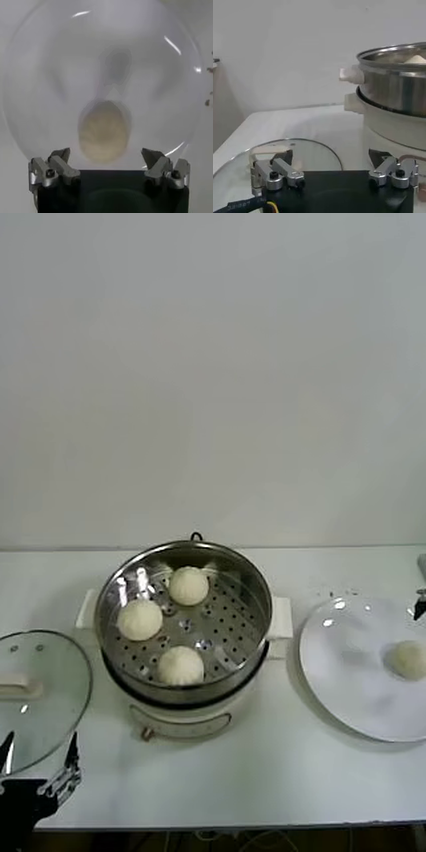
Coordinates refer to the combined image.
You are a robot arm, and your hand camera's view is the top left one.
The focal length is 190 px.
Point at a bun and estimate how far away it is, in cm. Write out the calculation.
Location: (103, 130)
Edge pixels: (83, 152), (124, 116)
Size in the image = sqrt((124 - 83)**2 + (152 - 116)**2) = 55 px
True size ~ 9.0 cm
Distance from the camera = focal length * true size / size in the image = 190 * 9.0 / 55 = 31.1 cm
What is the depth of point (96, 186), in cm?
14.4
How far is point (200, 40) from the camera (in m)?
0.316
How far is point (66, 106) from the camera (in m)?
0.307
